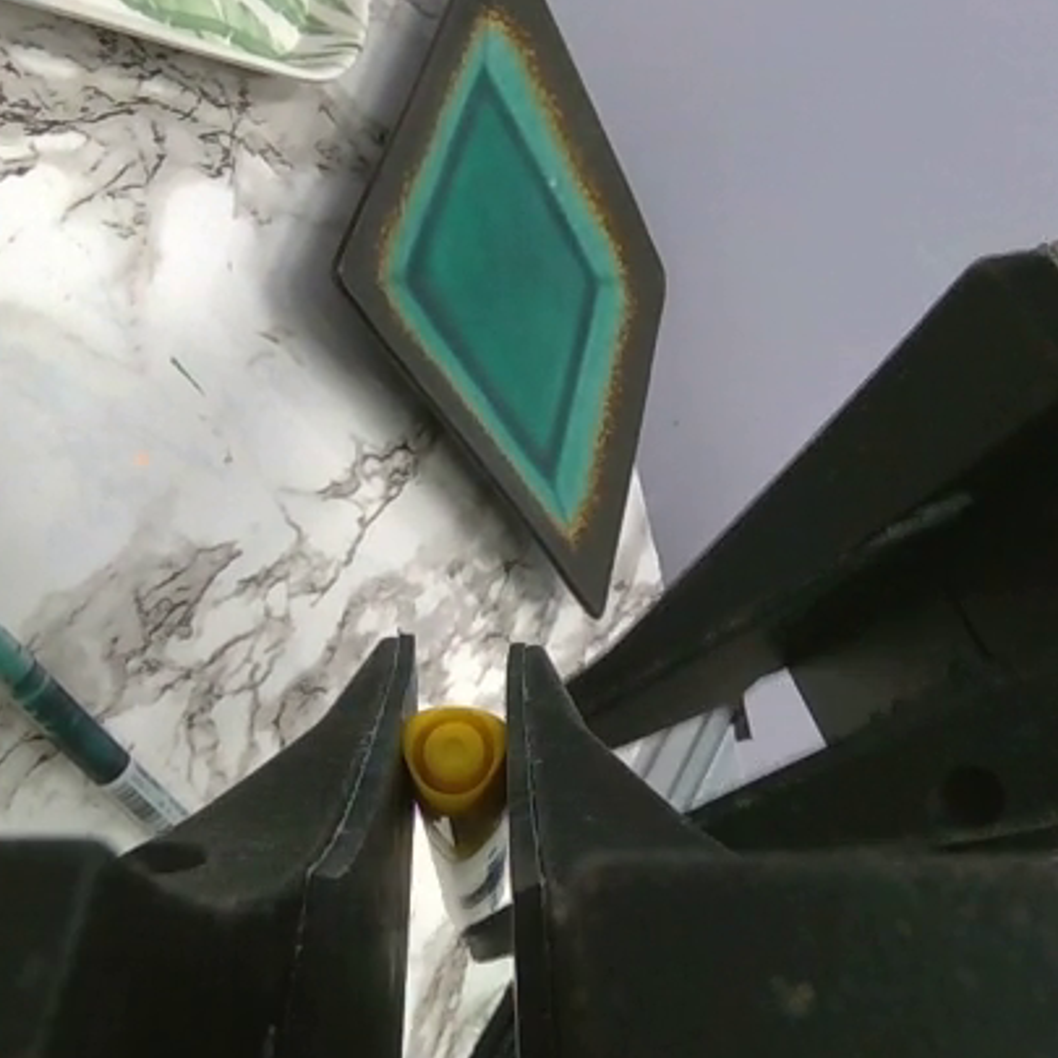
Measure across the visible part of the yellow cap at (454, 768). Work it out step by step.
Physical size ≈ 1.2 cm
Opposite edges: (454, 709), (454, 816)
Size in pixels = 816 − 709 = 107 px
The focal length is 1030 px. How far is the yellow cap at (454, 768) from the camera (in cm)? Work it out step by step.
Depth = focal length × physical size ÷ size in pixels = 1030 × 1.2 ÷ 107 = 11.6 cm
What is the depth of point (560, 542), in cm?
42.1
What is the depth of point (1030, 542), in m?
0.14
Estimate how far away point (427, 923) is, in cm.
34.8
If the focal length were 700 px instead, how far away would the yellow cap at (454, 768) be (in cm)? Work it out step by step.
Depth = focal length × physical size ÷ size in pixels = 700 × 1.2 ÷ 107 = 7.9 cm
